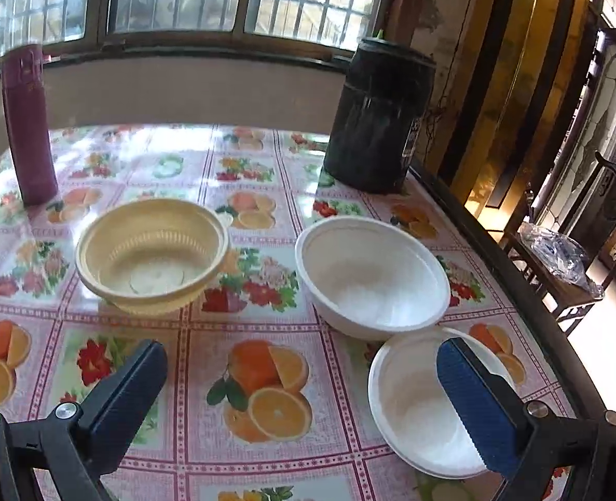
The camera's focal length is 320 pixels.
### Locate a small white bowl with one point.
(421, 413)

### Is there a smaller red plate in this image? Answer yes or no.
no

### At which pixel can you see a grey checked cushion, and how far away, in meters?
I don't see a grey checked cushion.

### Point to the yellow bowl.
(152, 255)

